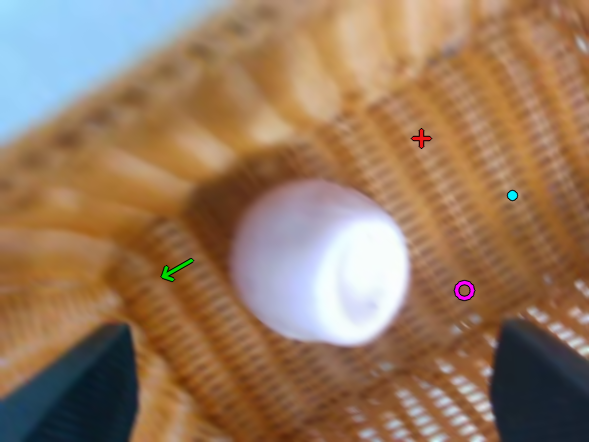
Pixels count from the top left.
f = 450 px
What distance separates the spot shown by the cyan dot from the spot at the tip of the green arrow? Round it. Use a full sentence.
The spot shown by the cyan dot and the spot at the tip of the green arrow are 18 cm apart.
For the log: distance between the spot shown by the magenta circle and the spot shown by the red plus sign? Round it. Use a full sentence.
The spot shown by the red plus sign lies at a distance from the spot shown by the magenta circle of about 8 cm.
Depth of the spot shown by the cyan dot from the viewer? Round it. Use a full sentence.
From where the picture was taken, the spot shown by the cyan dot is about 23 cm away.
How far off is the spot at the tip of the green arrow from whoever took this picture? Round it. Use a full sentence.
Looking through the camera, the spot at the tip of the green arrow is about 22 cm away.
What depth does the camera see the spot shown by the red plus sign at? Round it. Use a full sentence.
The scene depth at the spot shown by the red plus sign is 22 cm.
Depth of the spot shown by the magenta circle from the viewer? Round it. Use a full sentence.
From the lens, the spot shown by the magenta circle is about 23 cm away.
